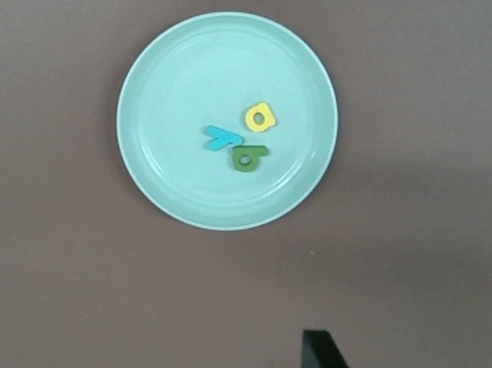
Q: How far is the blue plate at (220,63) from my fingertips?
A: 34.9 cm.
